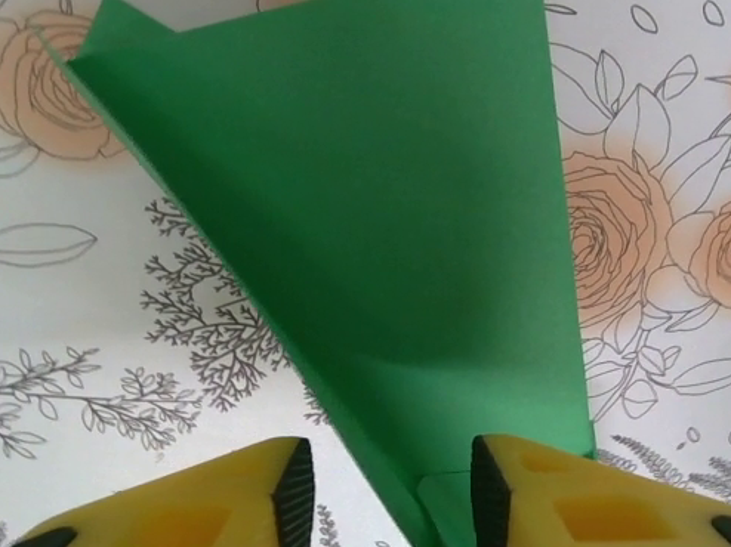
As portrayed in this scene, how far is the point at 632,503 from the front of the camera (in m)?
0.069

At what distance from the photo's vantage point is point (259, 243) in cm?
11.3

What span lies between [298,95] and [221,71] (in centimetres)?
1.4

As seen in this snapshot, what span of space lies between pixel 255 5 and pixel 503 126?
0.053 meters

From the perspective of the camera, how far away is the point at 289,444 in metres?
0.087

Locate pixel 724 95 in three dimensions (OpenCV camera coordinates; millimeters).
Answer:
(78, -39, 120)

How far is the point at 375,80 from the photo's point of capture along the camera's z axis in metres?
0.108

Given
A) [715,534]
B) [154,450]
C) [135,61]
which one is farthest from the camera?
[154,450]

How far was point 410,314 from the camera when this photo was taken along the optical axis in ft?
0.392

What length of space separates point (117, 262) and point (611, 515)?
95 mm

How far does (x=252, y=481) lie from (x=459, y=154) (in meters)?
0.072

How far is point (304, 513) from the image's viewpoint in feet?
0.289

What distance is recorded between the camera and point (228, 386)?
123mm

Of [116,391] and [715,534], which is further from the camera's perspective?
[116,391]

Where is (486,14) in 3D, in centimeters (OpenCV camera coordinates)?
(2.3, -5.0, 10.9)

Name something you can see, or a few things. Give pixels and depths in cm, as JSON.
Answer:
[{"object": "paper plane", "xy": [389, 219], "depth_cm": 11.5}]

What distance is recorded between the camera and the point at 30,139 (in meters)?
0.106
